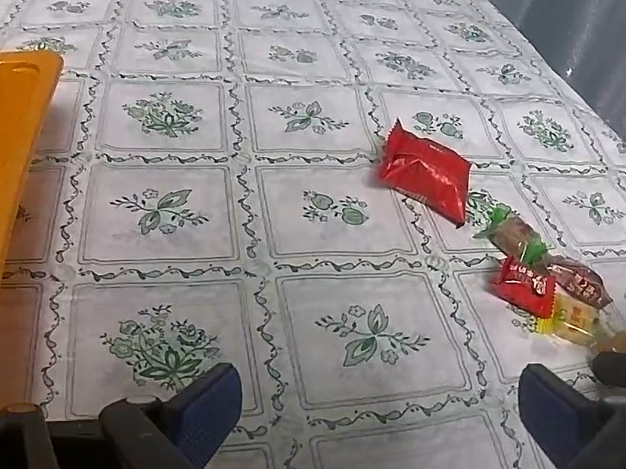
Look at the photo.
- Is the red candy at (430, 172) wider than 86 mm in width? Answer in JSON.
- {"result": false}
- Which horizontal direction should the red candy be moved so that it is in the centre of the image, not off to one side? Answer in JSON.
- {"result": "left"}
